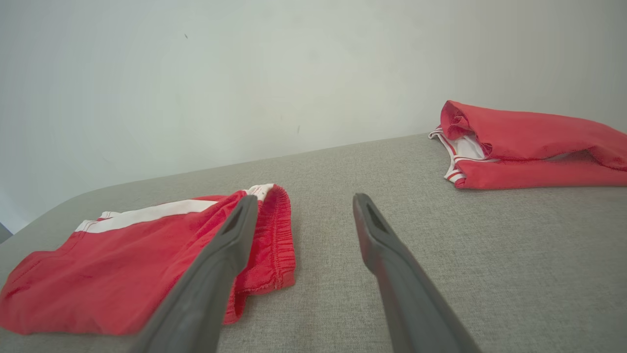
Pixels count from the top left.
How long would a straight line from the elastic waistband near x=275, y=231 to point x=397, y=92 be? 476 mm.
Estimate how far from the lens the elastic waistband near x=275, y=231 is. 207 mm.
Please tell me the depth of point x=416, y=56 as seen from the camera. 498 mm.
Straight-line distance, point x=528, y=268 to point x=111, y=235? 460 mm.
need distance point x=416, y=56 to point x=570, y=206 416 mm.
Using depth, how far is point x=121, y=280 from point x=113, y=247? 73 mm.
Tell me: point x=111, y=235 or point x=570, y=206, which is nearer the camera? Point x=570, y=206.
Which of point x=121, y=280 and point x=397, y=92 is the camera farther from? Point x=397, y=92.
